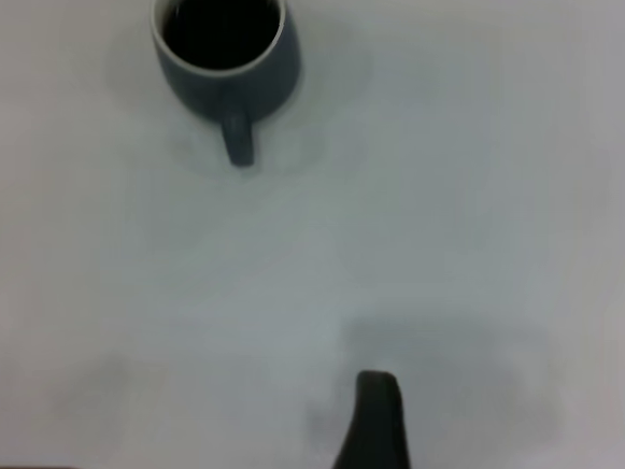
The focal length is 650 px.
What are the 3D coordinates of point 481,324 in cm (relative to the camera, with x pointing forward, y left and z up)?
(44.3, -11.3, -6.0)

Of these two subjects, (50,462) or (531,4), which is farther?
(531,4)

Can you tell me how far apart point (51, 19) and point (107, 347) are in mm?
240

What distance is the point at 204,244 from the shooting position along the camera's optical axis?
0.449 metres

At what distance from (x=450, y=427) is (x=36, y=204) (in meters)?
0.318

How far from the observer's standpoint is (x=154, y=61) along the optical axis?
0.471 metres

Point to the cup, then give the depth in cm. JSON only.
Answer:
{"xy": [226, 55], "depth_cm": 42.4}

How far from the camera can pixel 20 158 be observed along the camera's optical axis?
1.500 feet

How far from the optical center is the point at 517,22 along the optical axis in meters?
0.482

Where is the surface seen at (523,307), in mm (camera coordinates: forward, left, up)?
(446, -142, -49)

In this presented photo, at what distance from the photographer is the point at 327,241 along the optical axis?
45.1 cm

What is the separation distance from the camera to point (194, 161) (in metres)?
0.459

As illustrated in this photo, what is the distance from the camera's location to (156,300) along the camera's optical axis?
442 millimetres

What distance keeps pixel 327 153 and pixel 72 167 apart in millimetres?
178

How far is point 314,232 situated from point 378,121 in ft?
0.304

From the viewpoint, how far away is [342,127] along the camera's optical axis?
0.465m
